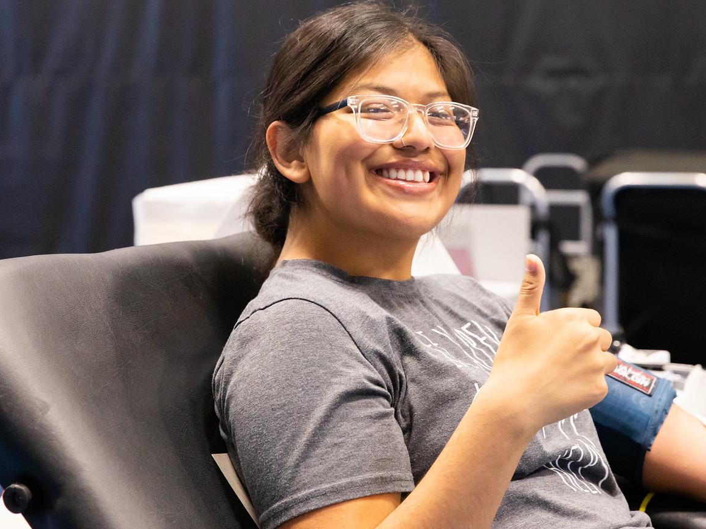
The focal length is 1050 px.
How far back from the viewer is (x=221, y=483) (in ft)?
3.50

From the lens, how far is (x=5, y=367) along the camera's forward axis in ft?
2.85

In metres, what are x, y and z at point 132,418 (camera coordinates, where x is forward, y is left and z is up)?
(1.01, 0.21, -0.15)

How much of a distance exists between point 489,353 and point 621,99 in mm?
4103

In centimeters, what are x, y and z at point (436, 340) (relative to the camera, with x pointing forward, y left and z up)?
(117, -9, -9)

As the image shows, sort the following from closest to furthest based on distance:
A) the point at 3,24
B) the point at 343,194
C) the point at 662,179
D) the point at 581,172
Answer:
the point at 343,194
the point at 662,179
the point at 581,172
the point at 3,24

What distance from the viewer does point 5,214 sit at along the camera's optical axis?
6193 mm

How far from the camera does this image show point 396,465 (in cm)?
96

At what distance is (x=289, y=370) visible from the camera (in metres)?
0.98

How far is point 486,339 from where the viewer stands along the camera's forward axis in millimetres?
1249

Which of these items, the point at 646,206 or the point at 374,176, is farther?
the point at 646,206

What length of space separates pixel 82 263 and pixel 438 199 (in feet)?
1.32

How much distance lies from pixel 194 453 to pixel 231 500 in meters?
0.06

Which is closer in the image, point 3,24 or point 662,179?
point 662,179

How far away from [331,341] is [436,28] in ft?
1.65

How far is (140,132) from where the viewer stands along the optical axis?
5875 mm

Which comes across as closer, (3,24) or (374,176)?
(374,176)

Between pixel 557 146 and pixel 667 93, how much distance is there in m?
0.59

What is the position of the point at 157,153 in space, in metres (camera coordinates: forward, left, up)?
(5.85, 1.07, 0.62)

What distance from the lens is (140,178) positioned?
5884 millimetres

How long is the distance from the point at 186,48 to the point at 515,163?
6.35 ft

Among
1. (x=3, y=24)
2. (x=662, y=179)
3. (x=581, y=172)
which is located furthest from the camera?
(x=3, y=24)

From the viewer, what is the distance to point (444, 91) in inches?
48.5
